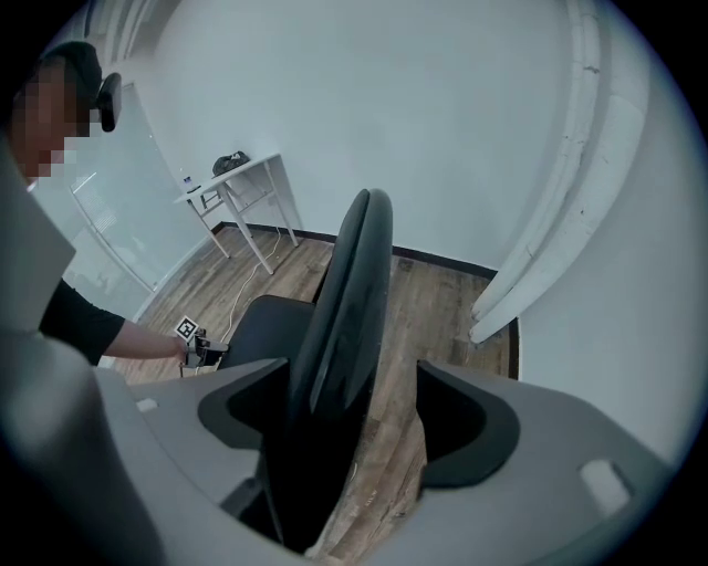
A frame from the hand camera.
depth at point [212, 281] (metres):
1.355
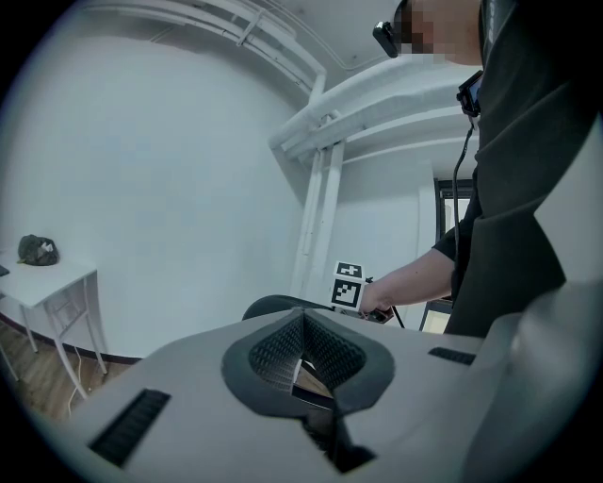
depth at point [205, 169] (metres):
0.855
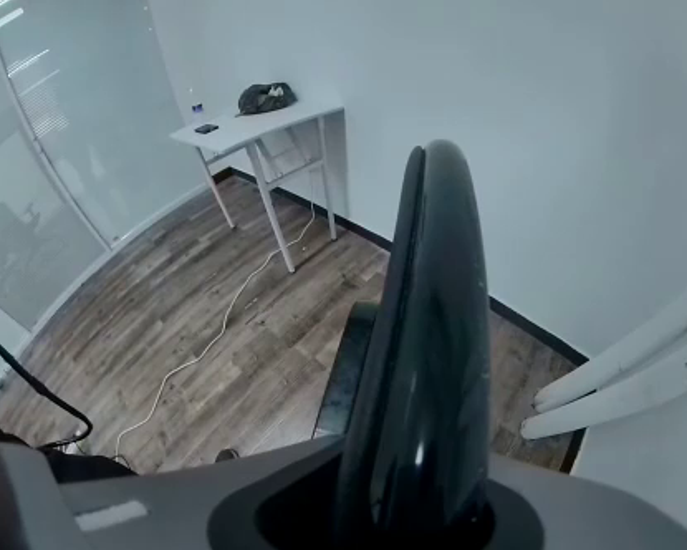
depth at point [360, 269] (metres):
1.439
